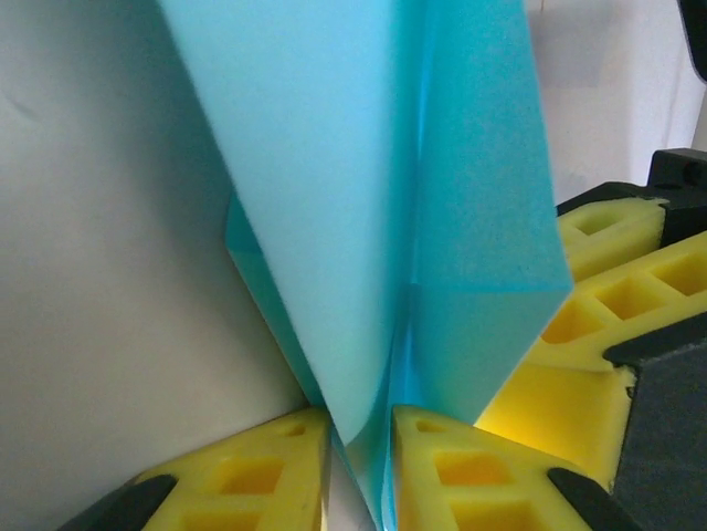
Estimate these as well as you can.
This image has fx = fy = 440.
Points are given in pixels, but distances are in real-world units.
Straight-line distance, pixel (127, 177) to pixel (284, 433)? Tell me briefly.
About 5.0 centimetres.
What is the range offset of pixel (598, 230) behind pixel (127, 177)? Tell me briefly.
5.6 centimetres, approximately.
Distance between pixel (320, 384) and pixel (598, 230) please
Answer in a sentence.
It comes to 8.2 centimetres.
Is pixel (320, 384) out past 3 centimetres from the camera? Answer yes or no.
Yes.
